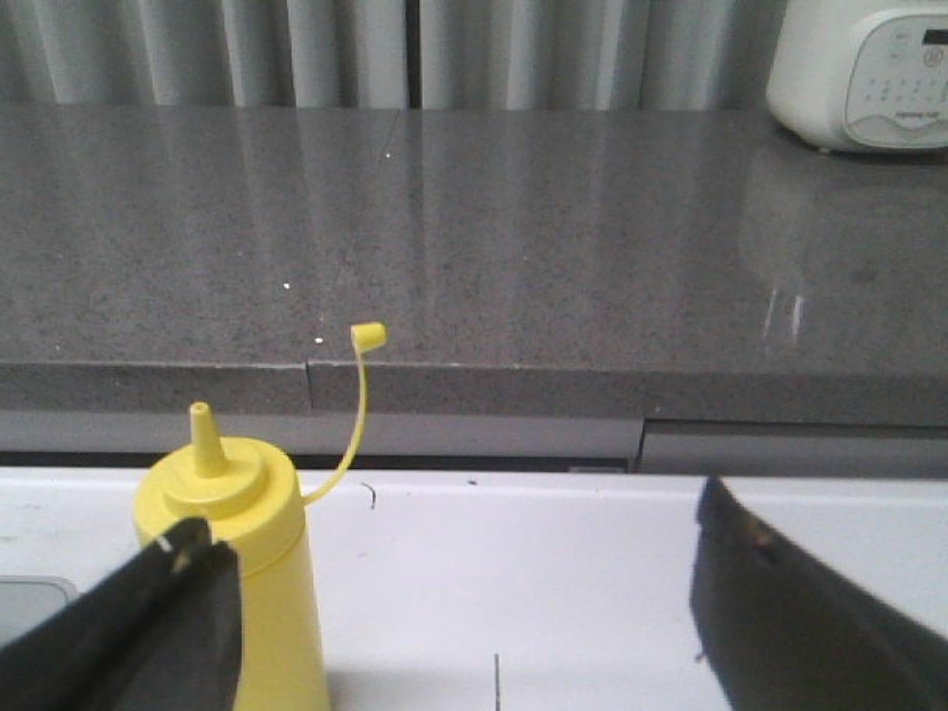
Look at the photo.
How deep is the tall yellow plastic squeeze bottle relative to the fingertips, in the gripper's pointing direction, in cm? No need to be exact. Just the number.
15
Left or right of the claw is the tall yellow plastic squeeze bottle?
left
